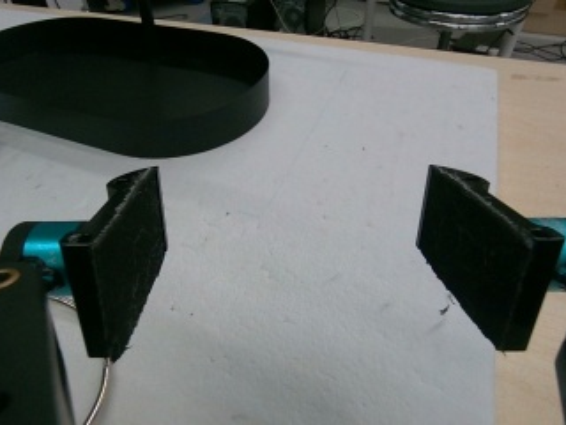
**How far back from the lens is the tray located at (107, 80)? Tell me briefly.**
35 cm or so.

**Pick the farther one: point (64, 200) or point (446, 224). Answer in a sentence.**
My answer is point (64, 200).

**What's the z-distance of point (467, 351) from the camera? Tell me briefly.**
16 cm from the camera.

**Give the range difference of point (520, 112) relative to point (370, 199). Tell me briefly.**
By about 10 cm.

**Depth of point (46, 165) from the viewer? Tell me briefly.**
Around 26 cm.

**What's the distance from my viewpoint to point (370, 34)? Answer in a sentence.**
It's 172 cm away.

